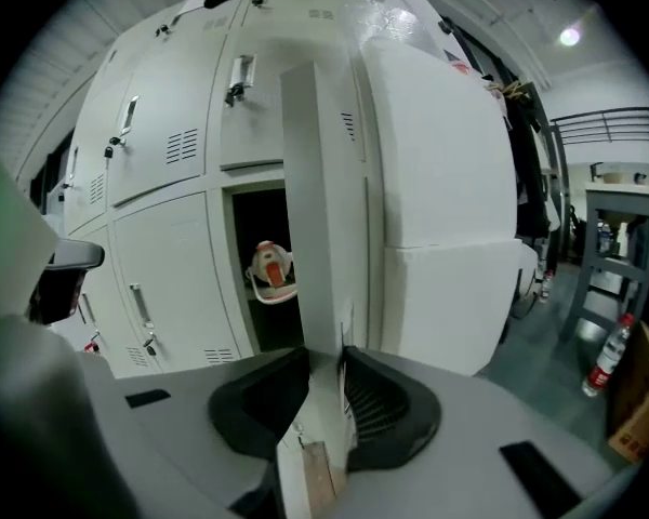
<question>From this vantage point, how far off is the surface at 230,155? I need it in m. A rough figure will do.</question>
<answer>Approx. 0.23 m.</answer>
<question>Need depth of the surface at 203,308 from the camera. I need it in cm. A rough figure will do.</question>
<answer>Approx. 28 cm.</answer>
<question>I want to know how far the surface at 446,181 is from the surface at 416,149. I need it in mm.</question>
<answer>Approx. 88 mm.</answer>
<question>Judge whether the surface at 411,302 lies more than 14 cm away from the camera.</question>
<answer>Yep.</answer>
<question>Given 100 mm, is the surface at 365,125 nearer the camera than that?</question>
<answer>Nope.</answer>
